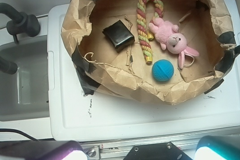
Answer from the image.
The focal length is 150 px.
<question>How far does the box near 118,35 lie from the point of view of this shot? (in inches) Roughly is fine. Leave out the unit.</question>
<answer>11</answer>
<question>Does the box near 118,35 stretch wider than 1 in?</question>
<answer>yep</answer>
